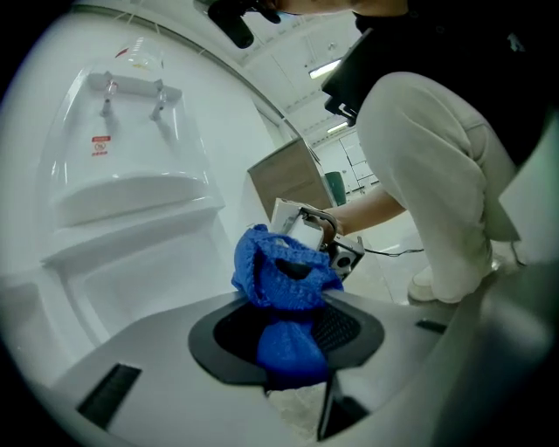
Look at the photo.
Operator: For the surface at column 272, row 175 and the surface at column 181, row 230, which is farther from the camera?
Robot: The surface at column 272, row 175.
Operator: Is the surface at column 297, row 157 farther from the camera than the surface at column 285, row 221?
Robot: Yes.
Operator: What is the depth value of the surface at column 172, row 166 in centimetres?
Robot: Roughly 19.3 centimeters.
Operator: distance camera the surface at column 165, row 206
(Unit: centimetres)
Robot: Roughly 14.9 centimeters.
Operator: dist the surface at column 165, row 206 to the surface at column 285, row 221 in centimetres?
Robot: Roughly 17.4 centimeters.
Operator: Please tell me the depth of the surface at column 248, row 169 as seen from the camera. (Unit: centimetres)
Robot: Roughly 90.1 centimeters.
